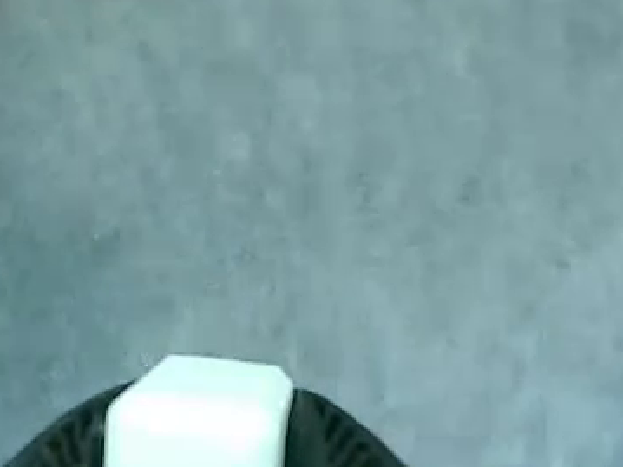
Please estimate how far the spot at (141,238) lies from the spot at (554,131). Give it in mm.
It's about 100mm.
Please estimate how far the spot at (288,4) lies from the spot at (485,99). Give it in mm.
It's about 51mm.
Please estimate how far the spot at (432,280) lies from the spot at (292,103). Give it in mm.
It's about 54mm.
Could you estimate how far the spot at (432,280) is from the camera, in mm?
186mm or so.
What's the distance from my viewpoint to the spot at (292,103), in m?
I'd estimate 0.189m.
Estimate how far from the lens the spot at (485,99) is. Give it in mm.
Somewhere near 185mm.
